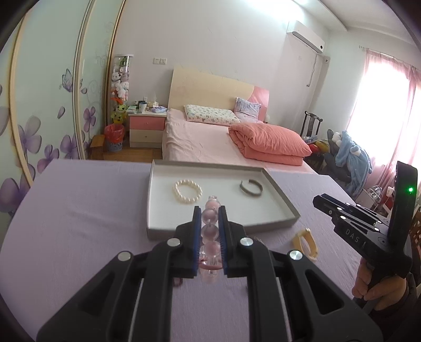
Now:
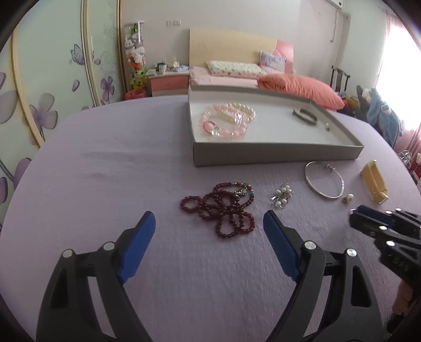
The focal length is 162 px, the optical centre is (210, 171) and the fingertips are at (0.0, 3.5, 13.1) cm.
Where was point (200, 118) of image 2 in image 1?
[157, 197]
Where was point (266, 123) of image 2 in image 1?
[212, 199]
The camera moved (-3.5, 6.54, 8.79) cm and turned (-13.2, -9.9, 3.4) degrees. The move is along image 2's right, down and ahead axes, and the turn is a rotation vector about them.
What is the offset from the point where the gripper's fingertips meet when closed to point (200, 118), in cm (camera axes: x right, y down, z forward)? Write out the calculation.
Same point in image 1: (157, 197)
Lens distortion: too large to triangulate
Depth ≈ 24.7 cm
Right of the camera ≈ -1.5 cm
Down from the camera ≈ -8.5 cm
From the fingertips = (right, down, depth) − fingertips = (-1.5, -8.5, 24.7) − (0.0, 3.5, 13.1) = (-1.5, -12.0, 11.6) cm
Is that point where the fingertips would close? no
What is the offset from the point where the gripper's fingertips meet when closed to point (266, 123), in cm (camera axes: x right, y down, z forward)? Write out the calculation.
Same point in image 1: (212, 199)
Lens distortion: too large to triangulate
Depth ≈ 27.0 cm
Right of the camera ≈ 10.2 cm
Down from the camera ≈ -8.7 cm
From the fingertips = (right, down, depth) − fingertips = (10.2, -8.7, 27.0) − (0.0, 3.5, 13.1) = (10.2, -12.2, 13.9) cm
Is that point where the fingertips would close? no
